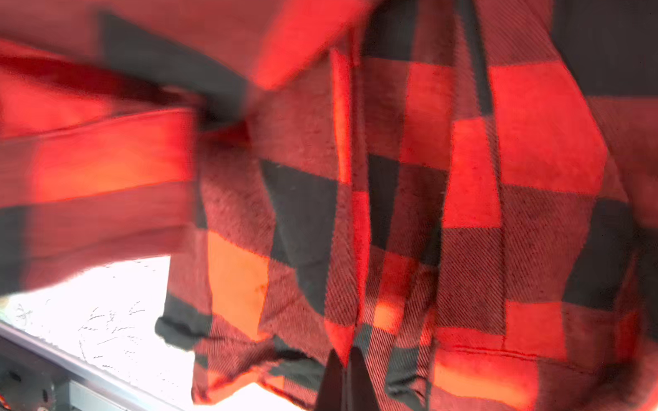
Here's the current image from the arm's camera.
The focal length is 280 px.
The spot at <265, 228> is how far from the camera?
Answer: Looks like 126 millimeters.
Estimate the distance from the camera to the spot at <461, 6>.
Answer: It's roughly 88 millimeters from the lens.
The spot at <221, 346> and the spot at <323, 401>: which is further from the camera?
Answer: The spot at <221, 346> is the farther one.
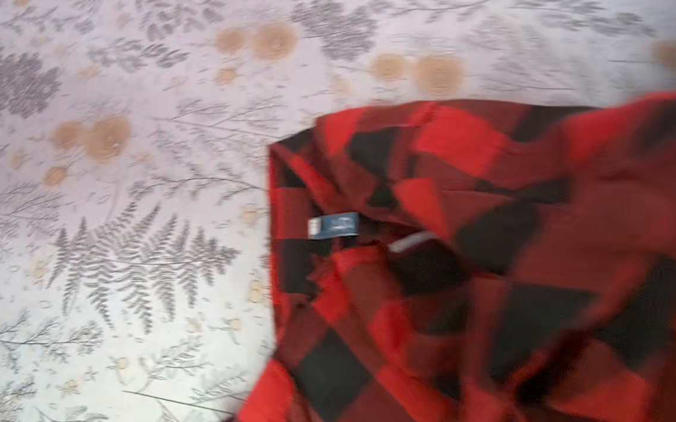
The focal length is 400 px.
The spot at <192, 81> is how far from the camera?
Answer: Looks like 364 millimeters.
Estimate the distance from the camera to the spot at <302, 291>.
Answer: It's roughly 278 millimeters from the lens.
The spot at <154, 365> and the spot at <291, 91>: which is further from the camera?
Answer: The spot at <291, 91> is the farther one.
